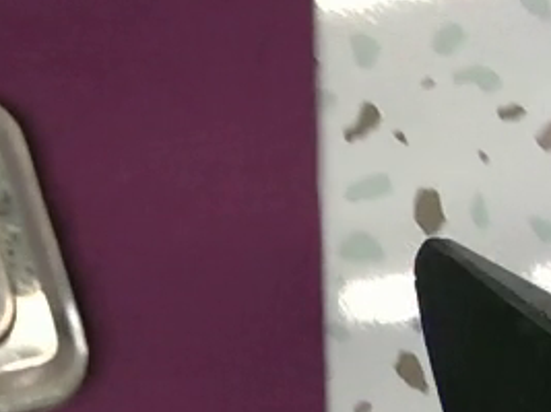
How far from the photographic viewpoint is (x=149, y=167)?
0.380 m

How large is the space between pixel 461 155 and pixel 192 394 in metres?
0.167

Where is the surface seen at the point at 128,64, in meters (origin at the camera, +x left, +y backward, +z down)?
(0.069, -0.376, -0.067)

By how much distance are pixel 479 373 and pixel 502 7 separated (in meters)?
0.251

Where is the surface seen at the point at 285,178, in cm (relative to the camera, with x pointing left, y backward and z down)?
(-0.4, -36.8, -1.3)

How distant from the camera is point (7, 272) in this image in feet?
1.316

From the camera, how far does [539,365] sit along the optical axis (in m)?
0.103

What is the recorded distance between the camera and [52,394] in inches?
15.81

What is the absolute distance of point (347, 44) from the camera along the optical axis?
1.167 ft

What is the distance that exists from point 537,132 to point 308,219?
102 mm

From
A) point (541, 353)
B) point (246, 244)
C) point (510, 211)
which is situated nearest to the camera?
point (541, 353)

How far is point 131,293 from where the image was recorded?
1.283 feet

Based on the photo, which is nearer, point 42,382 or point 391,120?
point 391,120

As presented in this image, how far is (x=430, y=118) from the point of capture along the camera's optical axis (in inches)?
13.89

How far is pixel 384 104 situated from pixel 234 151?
70 millimetres

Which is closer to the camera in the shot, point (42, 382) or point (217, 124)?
point (217, 124)

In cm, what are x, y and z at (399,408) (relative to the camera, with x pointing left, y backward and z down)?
(-5.4, -37.3, 9.0)

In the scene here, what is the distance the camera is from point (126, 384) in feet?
1.304

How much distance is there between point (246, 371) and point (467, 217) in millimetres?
123

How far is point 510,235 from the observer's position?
1.156ft

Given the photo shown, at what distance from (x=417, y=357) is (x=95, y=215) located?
0.162m

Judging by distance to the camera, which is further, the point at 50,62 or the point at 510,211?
the point at 50,62

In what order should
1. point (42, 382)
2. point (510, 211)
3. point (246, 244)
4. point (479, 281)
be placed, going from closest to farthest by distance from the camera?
point (479, 281) < point (510, 211) < point (246, 244) < point (42, 382)
